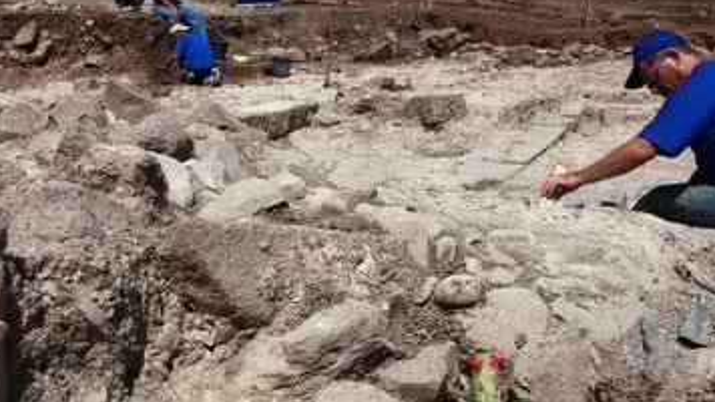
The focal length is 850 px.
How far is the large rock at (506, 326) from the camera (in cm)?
333.1
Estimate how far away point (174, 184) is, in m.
3.875
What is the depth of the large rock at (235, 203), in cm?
367.0
